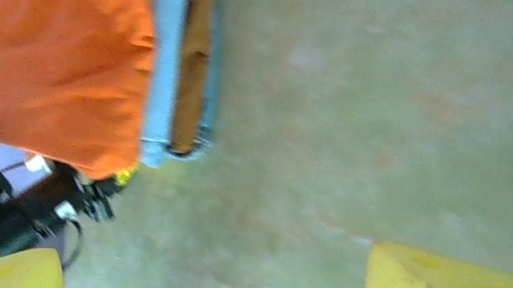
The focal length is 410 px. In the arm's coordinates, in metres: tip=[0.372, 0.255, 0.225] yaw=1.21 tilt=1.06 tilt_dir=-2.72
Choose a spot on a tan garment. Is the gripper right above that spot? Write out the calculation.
Tan garment: pixel (196, 1)
Spot straight below the gripper: (511, 222)
Error right in the picture: about -0.203 m
Error up in the picture: about 0.199 m
Picture right, in the arm's axes = (cos(yaw), sin(yaw)) = (cos(1.21), sin(1.21)) = (0.353, 0.936)
Picture up, in the arm's axes = (-sin(yaw), cos(yaw)) = (-0.936, 0.353)
Move = error right * picture right + error up * picture up = -0.203 * (0.353, 0.936) + 0.199 * (-0.936, 0.353) = (-0.258, -0.120) m
New position = tip + move = (0.372, 0.255) + (-0.258, -0.120) = (0.114, 0.135) m
Distance to move = sqrt((-0.258)^2 + (-0.120)^2) = 0.285 m
Lined up (within 0.02 m)? 0.285 >= 0.02, so no
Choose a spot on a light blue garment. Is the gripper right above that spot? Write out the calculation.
Light blue garment: pixel (168, 12)
Spot straight below the gripper: (511, 222)
Error right in the picture: about -0.206 m
Error up in the picture: about 0.181 m
Picture right, in the arm's axes = (cos(yaw), sin(yaw)) = (cos(1.21), sin(1.21)) = (0.353, 0.936)
Picture up, in the arm's axes = (-sin(yaw), cos(yaw)) = (-0.936, 0.353)
Move = error right * picture right + error up * picture up = -0.206 * (0.353, 0.936) + 0.181 * (-0.936, 0.353) = (-0.242, -0.129) m
New position = tip + move = (0.372, 0.255) + (-0.242, -0.129) = (0.130, 0.126) m
Distance to move = sqrt((-0.242)^2 + (-0.129)^2) = 0.274 m
Lined up (within 0.02 m)? 0.274 >= 0.02, so no
